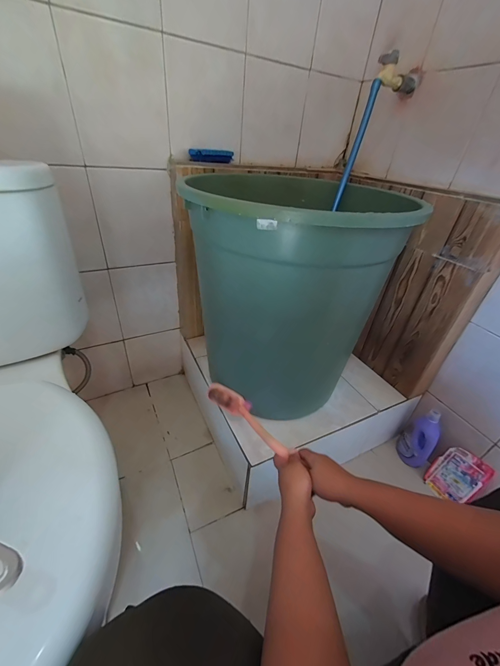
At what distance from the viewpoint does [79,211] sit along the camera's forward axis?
66.9 centimetres

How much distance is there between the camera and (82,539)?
308 mm

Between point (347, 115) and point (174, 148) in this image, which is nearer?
point (174, 148)

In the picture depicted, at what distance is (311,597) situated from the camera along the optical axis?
11.15 inches

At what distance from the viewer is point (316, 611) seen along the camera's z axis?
0.894ft

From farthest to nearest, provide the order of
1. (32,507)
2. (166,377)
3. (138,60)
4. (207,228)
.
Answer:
(166,377)
(138,60)
(207,228)
(32,507)

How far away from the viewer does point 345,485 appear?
0.41m

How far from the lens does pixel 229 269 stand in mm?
513

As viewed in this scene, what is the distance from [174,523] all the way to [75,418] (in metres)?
0.50

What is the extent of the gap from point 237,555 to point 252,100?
44.64 inches

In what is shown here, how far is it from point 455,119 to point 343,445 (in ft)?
3.05

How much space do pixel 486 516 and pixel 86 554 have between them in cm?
45.4

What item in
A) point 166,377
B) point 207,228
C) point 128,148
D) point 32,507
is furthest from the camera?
point 166,377

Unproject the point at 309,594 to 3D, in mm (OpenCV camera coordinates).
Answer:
(62, 270, 285)

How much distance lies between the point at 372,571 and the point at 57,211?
100.8cm

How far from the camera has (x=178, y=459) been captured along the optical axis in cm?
81.5

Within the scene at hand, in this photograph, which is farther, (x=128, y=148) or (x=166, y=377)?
(x=166, y=377)

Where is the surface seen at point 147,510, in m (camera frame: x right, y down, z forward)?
(-0.269, 0.467, 0.723)

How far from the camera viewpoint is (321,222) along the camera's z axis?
0.38m

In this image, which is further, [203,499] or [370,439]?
[370,439]

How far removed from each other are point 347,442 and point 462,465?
0.29 meters

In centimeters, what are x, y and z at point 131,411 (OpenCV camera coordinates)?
(-39.9, 26.6, 92.8)

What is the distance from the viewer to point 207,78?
64.1 centimetres
